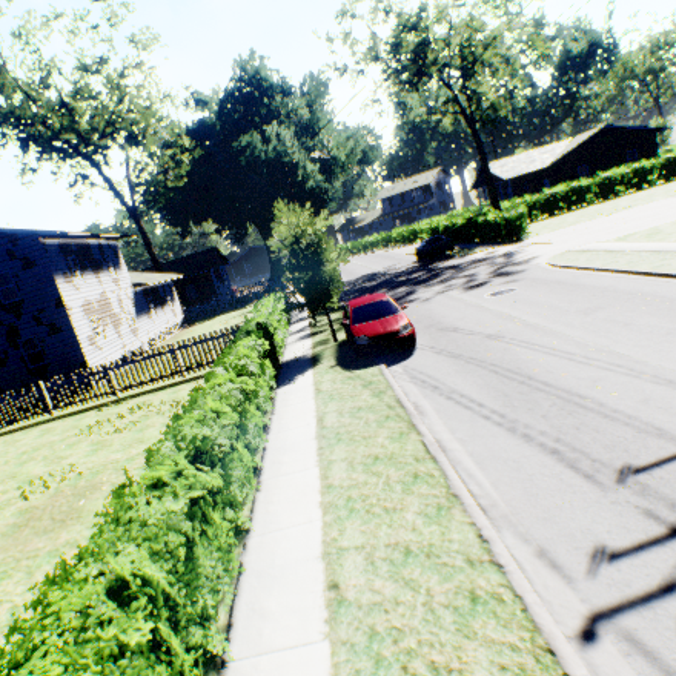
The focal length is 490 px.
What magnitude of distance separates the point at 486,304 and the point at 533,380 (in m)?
8.45

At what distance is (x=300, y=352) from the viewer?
1900 centimetres

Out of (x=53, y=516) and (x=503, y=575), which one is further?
(x=53, y=516)

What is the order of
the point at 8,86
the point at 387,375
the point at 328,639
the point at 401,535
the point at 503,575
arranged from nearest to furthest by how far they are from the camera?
the point at 328,639
the point at 503,575
the point at 401,535
the point at 387,375
the point at 8,86

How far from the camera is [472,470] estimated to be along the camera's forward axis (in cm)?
770

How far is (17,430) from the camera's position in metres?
19.8

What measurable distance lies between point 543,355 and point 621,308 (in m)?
3.60

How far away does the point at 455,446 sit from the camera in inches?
339

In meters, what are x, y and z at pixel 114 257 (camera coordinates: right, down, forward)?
(-15.16, -5.44, 31.93)

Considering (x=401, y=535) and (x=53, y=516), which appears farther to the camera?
(x=53, y=516)

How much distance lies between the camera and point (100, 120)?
40180 millimetres

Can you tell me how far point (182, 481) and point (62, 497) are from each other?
7.65 m

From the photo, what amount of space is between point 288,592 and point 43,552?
221 inches

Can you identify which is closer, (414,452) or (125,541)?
(125,541)

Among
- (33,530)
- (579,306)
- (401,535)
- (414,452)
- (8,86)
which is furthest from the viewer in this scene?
(8,86)

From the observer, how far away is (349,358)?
1596 centimetres

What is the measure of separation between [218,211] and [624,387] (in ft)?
172

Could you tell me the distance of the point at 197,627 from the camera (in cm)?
493

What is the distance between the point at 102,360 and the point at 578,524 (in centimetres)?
2568

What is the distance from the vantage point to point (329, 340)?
19710 mm

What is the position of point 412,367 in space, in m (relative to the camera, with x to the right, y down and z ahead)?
(1.96, 0.82, 13.59)

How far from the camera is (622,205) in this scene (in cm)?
3889

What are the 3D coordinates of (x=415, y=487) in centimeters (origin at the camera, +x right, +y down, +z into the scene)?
(111, 222, 740)
